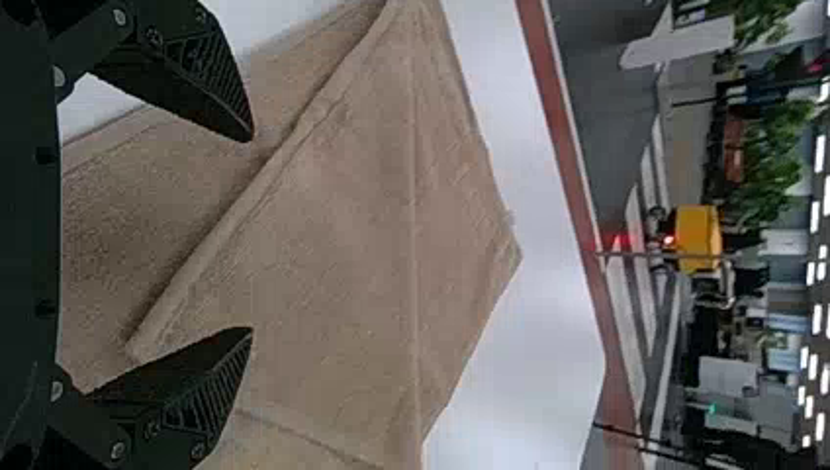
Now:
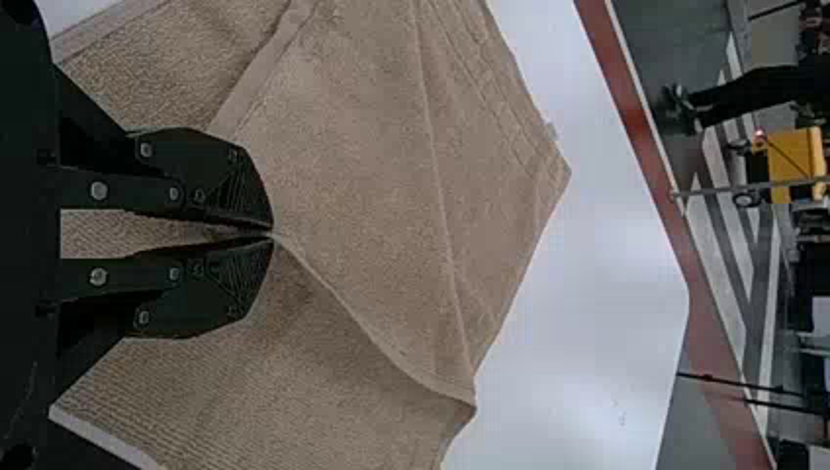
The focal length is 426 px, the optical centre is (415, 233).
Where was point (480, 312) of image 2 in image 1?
[434, 385]
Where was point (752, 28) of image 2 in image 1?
[674, 113]
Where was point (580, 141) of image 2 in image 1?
[532, 226]
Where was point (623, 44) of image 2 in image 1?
[569, 111]
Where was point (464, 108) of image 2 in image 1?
[442, 198]
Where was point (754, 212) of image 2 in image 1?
[662, 278]
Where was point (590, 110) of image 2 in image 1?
[543, 198]
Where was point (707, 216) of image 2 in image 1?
[623, 276]
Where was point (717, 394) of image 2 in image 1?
[616, 444]
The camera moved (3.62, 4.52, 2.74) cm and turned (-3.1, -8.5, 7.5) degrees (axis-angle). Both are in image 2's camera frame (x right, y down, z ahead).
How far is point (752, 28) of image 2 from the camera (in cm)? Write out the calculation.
Same point in image 1: (674, 113)
Lens distortion: small
Without the rotation = (674, 113) rotated by (3.1, 8.5, -7.5) degrees = (754, 31)
Disparity in y = 31 - 28 = 3 px, too small to triangulate
Estimated depth ≈ 578.1 cm
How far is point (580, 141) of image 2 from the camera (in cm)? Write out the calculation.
Same point in image 1: (532, 226)
Lens distortion: small
Without the rotation = (532, 226) rotated by (3.1, 8.5, -7.5) degrees = (600, 182)
Disparity in y = 182 - 141 = 41 px
Pixels from centre = 182 - 233 = -51 px
Depth = (focal length × move down - pixels from centre × move ahead) / disparity = (426 × 4.52 - (-51) × 2.74) / 41 = (1925.52 - (-139.74)) / 41 = 2065.26 / 41 = 50.4 cm
